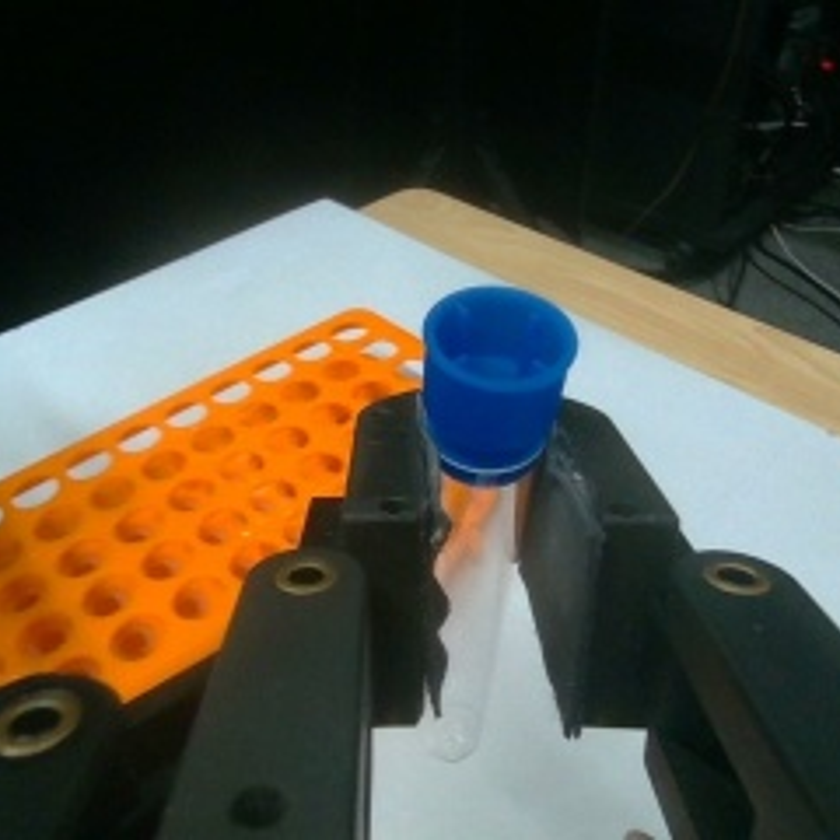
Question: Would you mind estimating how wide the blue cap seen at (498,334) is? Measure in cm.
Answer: 1.3 centimeters.

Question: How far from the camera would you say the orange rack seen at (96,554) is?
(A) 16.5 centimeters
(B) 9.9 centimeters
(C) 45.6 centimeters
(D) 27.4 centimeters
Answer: (D)

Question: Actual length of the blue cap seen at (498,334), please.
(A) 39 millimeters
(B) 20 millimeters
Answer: (B)

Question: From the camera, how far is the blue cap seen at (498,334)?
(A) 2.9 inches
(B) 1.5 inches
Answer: (A)

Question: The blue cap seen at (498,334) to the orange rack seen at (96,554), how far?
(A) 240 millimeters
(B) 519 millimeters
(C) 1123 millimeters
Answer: (A)

